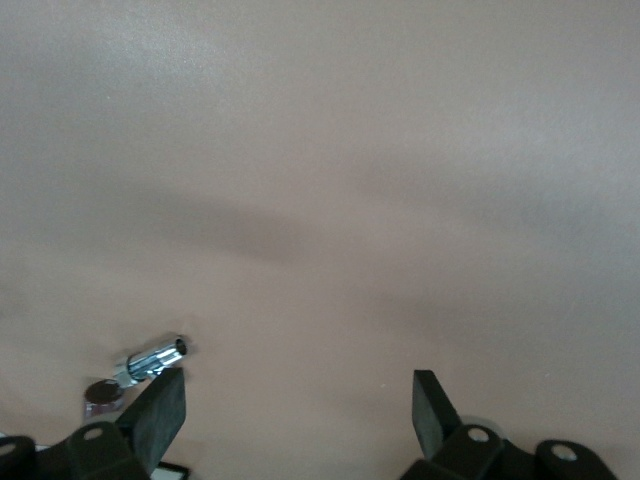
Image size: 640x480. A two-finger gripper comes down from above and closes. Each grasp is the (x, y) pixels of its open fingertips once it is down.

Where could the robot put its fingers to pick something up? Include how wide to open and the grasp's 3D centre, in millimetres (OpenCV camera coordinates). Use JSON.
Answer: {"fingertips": [[138, 338], [166, 377]], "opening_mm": 42, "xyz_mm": [-143, 96, 324]}

